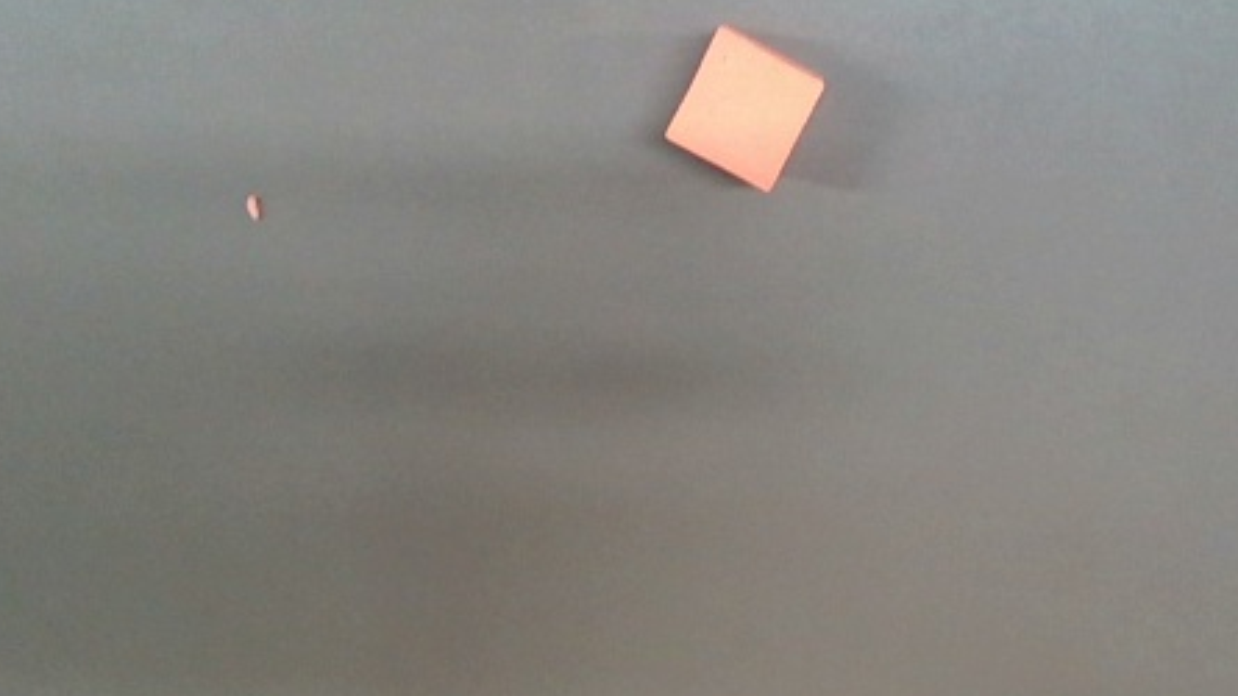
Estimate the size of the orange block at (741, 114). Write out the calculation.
Physical span ~ 6.1 cm
Endpoints: (717, 164), (773, 52)
Span in pixels = sqrt((773 - 717)**2 + (164 - 52)**2) = 125 px
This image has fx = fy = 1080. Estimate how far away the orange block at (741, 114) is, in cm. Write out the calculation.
Distance = focal length * physical span / span in pixels = 1080 * 6.1 / 125 = 52.7 cm
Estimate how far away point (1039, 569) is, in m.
0.651
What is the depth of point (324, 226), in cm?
61.4
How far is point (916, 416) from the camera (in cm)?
62.8
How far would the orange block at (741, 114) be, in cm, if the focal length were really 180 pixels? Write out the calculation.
Distance = focal length * physical span / span in pixels = 180 * 6.1 / 125 = 8.8 cm
